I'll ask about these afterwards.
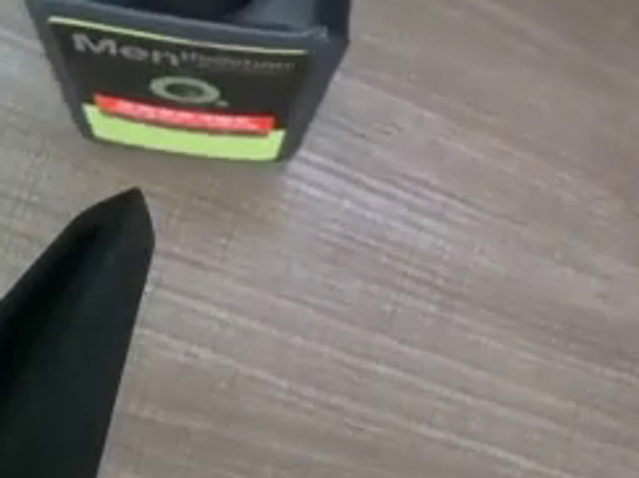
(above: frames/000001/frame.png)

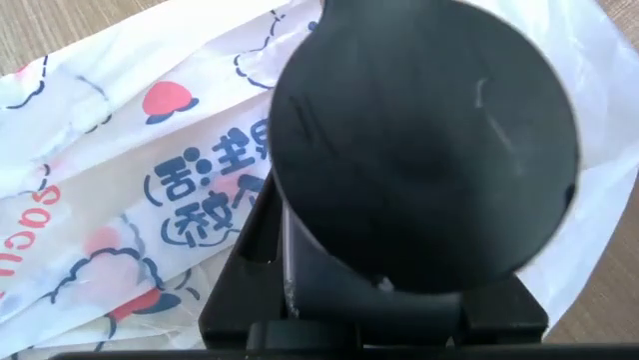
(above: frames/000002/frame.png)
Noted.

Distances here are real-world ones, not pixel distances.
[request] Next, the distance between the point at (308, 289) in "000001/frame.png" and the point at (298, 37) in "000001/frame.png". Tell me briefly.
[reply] 10.6 cm
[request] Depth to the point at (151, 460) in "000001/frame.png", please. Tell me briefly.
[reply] About 25.0 cm.
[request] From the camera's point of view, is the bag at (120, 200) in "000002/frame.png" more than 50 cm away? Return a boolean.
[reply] false
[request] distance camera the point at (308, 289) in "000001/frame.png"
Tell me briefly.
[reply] Close to 26.4 cm.
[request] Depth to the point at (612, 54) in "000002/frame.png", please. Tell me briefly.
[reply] Roughly 11.9 cm from the viewpoint.
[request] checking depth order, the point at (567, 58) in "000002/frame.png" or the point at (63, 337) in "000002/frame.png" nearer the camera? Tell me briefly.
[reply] Should be the point at (567, 58) in "000002/frame.png".
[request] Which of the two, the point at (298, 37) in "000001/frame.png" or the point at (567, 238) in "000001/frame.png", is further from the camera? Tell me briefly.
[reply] The point at (567, 238) in "000001/frame.png".
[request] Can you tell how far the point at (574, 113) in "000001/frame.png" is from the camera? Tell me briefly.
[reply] Depth: 28.6 cm.
